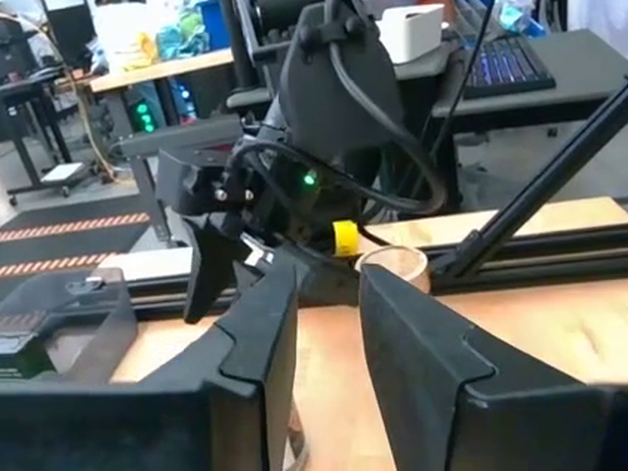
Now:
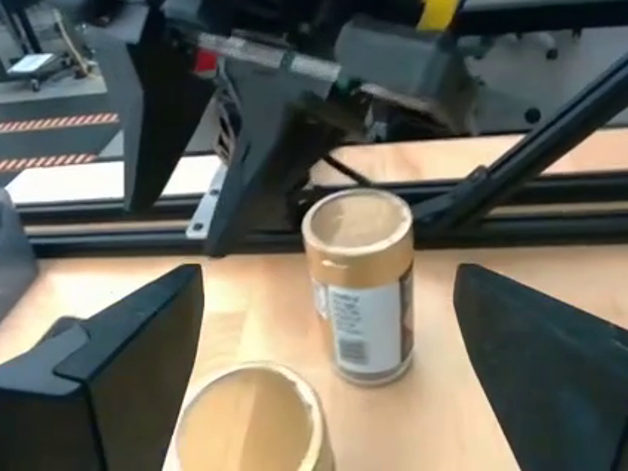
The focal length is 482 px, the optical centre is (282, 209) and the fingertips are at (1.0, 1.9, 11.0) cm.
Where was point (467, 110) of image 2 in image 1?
[465, 192]
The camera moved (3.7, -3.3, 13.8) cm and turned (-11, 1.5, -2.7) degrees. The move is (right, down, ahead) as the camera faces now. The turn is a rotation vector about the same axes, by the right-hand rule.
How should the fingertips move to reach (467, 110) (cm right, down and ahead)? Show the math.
In image 1: (465, 192)
Lens distortion: too large to triangulate
Estimated depth ≈ 16.2 cm
Right of the camera = (x − centre x) × depth ÷ focal length = (467 − 282) × 16.2 ÷ 482 = 6.2 cm
Down from the camera = (y − centre y) × depth ÷ focal length = (110 − 209) × 16.2 ÷ 482 = -3.3 cm
Offset = (right, down, depth) − fingertips = (6.2, -3.3, 16.2) − (1.0, 1.9, 11.0) = (5.2, -5.2, 5.2) cm
Between the fingers? no
